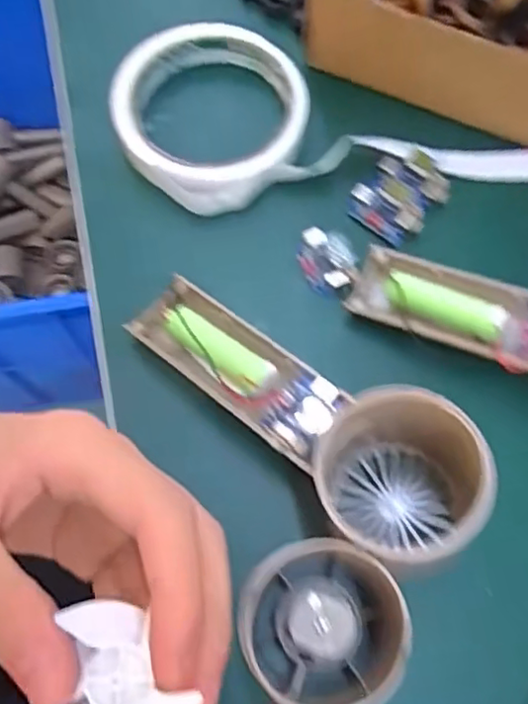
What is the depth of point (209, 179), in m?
0.299
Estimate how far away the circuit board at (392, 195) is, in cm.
30.5
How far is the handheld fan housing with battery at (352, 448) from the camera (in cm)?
25.5
